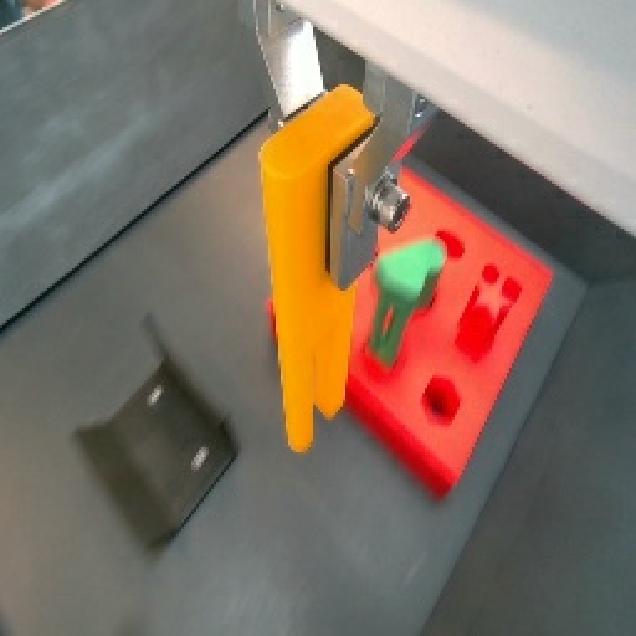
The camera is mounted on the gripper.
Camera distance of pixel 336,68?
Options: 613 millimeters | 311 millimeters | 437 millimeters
613 millimeters
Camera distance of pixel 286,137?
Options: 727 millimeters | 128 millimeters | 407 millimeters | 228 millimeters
128 millimeters
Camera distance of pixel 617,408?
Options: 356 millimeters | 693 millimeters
356 millimeters
